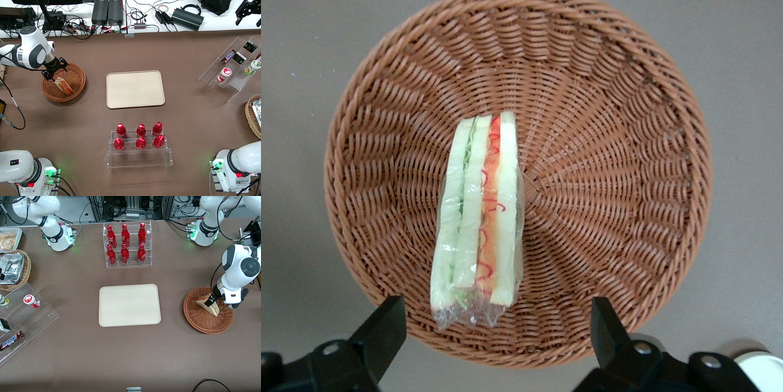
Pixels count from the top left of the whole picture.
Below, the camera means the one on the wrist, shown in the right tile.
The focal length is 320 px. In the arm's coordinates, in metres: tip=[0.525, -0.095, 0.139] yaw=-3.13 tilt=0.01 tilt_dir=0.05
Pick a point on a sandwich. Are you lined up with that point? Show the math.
Sandwich: pixel (479, 220)
Going straight down, the gripper lands at: (503, 286)
Gap right in the image ≈ -0.015 m
Gap up in the image ≈ 0.035 m
Image right, in the arm's axes = (cos(yaw), sin(yaw)) = (cos(-3.13), sin(-3.13)) = (-1.000, -0.012)
Image up, in the arm's axes = (-sin(yaw), cos(yaw)) = (0.012, -1.000)
Move = gap right × image right + gap up × image up = -0.015 × (-1.000, -0.012) + 0.035 × (0.012, -1.000) = (0.015, -0.035) m
Goal = tip + move = (0.525, -0.095) + (0.015, -0.035) = (0.540, -0.130) m
Distance to move = √(0.015² + (-0.035)²) = 0.038 m
Lined up (within 0.02 m)? 0.038 ≥ 0.02, so no
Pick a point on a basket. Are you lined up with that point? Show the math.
Basket: pixel (611, 122)
Going straight down, the gripper lands at: (503, 286)
Gap right in the image ≈ 0.086 m
Gap up in the image ≈ 0.098 m
Image right, in the arm's axes = (cos(yaw), sin(yaw)) = (cos(-3.13), sin(-3.13)) = (-1.000, -0.012)
Image up, in the arm's axes = (-sin(yaw), cos(yaw)) = (0.012, -1.000)
Move = gap right × image right + gap up × image up = 0.086 × (-1.000, -0.012) + 0.098 × (0.012, -1.000) = (-0.085, -0.099) m
Goal = tip + move = (0.525, -0.095) + (-0.085, -0.099) = (0.440, -0.194) m
Distance to move = √((-0.085)² + (-0.099)²) = 0.130 m
Lined up (within 0.02 m)? 0.130 ≥ 0.02, so no
